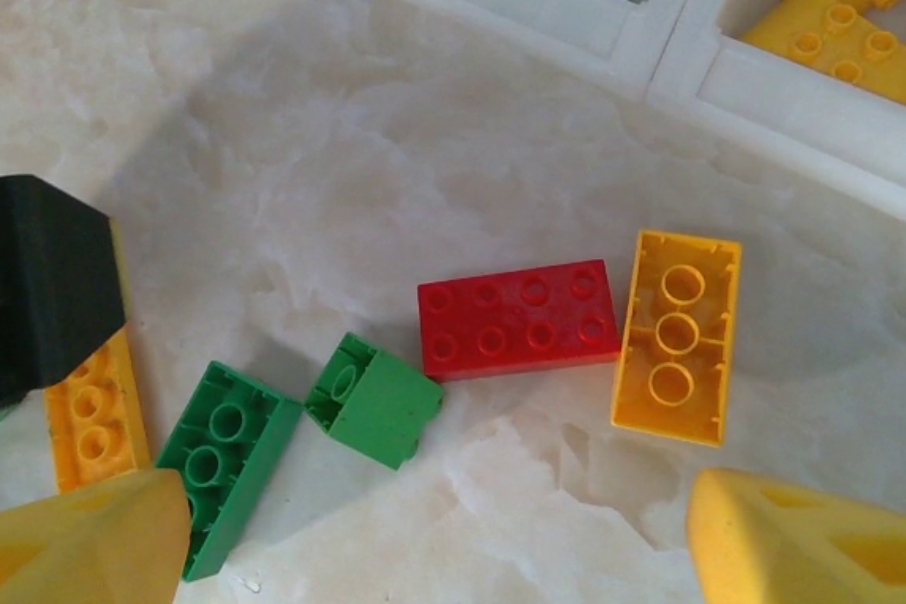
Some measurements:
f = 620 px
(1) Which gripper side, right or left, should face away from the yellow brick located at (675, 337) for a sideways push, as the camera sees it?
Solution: left
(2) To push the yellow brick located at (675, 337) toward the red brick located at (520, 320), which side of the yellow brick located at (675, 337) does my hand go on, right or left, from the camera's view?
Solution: right
